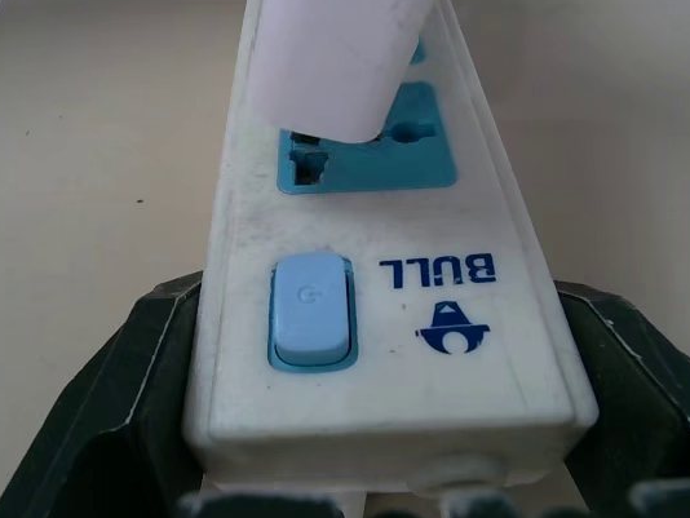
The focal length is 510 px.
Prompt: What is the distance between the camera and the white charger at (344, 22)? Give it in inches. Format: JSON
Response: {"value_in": 2.6}

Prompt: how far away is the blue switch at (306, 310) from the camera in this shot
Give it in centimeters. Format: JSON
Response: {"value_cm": 7.2}

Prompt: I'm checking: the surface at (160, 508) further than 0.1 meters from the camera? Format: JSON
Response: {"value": false}

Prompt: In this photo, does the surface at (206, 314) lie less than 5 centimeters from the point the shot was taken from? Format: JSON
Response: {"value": false}

